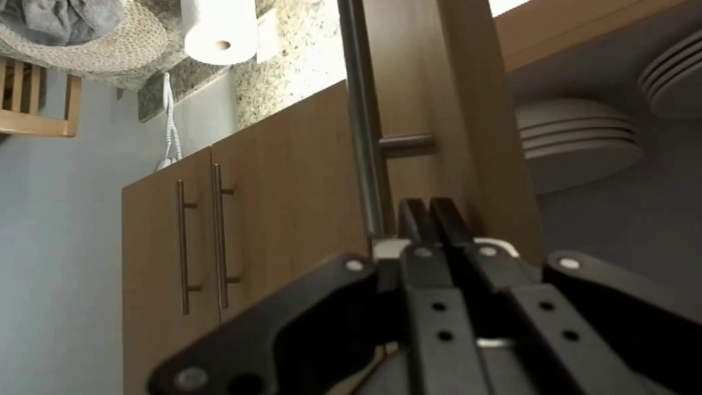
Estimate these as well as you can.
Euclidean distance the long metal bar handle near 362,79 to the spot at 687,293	2.0 feet.
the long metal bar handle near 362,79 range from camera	0.6 feet.
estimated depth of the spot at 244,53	3.5 feet.
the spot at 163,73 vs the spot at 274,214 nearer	The spot at 274,214.
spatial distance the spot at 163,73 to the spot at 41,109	1.9 feet.
